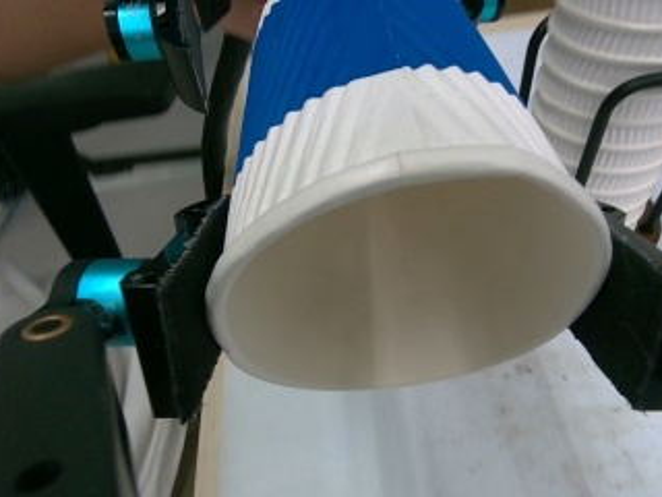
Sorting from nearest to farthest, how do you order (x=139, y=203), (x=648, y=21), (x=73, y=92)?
(x=648, y=21) < (x=73, y=92) < (x=139, y=203)

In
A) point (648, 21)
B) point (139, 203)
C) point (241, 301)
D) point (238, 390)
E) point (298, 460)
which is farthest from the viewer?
point (139, 203)

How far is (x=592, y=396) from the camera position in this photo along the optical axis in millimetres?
219

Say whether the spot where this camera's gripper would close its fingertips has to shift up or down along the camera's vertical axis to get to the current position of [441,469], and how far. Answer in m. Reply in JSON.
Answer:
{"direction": "down", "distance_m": 0.097}

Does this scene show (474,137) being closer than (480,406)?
Yes

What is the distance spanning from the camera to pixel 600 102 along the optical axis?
203 millimetres

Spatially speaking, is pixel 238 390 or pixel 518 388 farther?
pixel 238 390

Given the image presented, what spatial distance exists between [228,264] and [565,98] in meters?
0.209

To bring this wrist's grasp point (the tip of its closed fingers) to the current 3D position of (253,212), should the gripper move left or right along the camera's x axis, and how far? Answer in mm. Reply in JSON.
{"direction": "left", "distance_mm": 28}

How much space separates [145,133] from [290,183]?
1.818 meters

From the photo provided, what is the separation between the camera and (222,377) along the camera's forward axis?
0.258 metres

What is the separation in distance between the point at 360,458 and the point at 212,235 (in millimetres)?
166

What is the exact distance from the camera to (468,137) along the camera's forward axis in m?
0.061

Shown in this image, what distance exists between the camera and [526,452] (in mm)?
206

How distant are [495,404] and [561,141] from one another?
141 mm

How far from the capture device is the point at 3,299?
281 mm

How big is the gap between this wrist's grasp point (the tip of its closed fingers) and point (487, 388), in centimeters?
15.1

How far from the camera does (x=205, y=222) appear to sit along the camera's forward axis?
0.092 meters

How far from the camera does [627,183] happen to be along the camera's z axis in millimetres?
230

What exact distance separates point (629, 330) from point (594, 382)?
0.176m

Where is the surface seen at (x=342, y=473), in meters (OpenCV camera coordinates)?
(0.006, 0.107, 0.213)

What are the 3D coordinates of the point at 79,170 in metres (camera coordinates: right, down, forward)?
(-0.235, -0.073, 0.435)

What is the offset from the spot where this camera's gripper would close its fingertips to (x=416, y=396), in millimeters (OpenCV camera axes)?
(29, 71, 121)

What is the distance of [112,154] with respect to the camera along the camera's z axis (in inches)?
63.64

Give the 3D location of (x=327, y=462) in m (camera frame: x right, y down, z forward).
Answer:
(-0.001, 0.103, 0.217)

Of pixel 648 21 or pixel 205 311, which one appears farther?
pixel 648 21

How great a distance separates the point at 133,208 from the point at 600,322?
148.4cm
